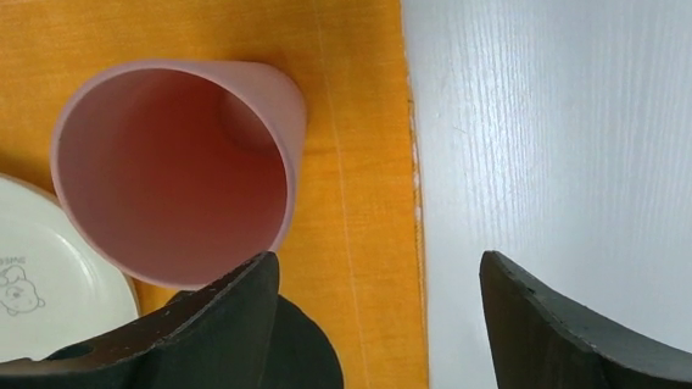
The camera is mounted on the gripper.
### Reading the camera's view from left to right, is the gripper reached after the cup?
Yes.

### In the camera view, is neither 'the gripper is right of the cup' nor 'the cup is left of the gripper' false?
Yes.

